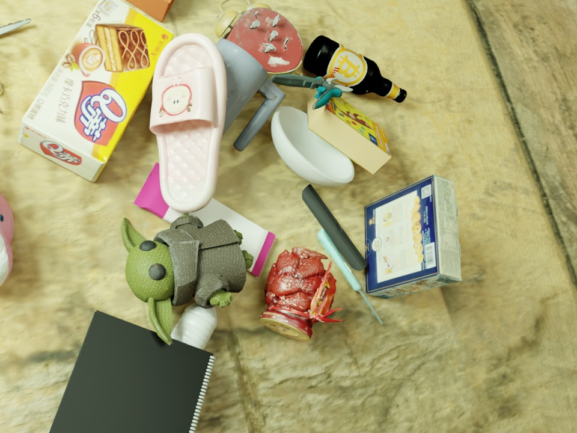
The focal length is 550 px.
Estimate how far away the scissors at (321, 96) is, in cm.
80.1
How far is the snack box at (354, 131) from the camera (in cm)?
84.2
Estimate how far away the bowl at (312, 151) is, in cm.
80.9
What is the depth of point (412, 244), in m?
0.765
